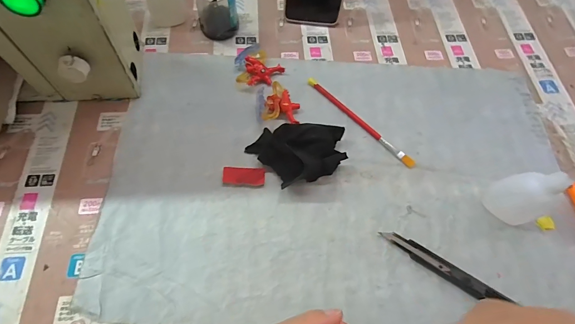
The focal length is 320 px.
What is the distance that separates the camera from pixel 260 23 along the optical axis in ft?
1.40

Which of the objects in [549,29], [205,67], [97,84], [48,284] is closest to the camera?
[48,284]

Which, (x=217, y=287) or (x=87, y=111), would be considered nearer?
(x=217, y=287)

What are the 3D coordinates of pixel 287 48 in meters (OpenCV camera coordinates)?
(-0.001, -0.151, 0.412)

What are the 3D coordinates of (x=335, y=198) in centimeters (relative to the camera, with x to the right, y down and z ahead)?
(4.9, 3.7, 33.2)

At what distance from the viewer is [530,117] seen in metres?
0.39

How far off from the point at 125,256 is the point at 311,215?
181mm

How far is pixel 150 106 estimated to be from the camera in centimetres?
35.8

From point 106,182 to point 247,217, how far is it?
0.15 m

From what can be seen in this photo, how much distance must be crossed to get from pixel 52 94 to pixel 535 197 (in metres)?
0.50

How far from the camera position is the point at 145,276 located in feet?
0.94

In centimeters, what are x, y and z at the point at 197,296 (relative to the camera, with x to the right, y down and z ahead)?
(-8.1, 11.9, 28.3)

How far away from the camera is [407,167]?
351mm

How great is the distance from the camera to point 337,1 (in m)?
0.40

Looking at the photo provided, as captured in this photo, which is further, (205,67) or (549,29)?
(549,29)

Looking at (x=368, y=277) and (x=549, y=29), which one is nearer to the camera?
(x=368, y=277)

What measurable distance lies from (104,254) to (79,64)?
18.1 cm

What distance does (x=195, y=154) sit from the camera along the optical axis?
0.34 metres

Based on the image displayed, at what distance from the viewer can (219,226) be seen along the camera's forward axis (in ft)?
1.01

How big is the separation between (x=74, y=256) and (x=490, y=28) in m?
0.58

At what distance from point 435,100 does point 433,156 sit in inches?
3.09

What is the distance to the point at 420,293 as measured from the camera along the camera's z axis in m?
0.30

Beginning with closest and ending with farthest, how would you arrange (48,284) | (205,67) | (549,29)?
(48,284), (205,67), (549,29)
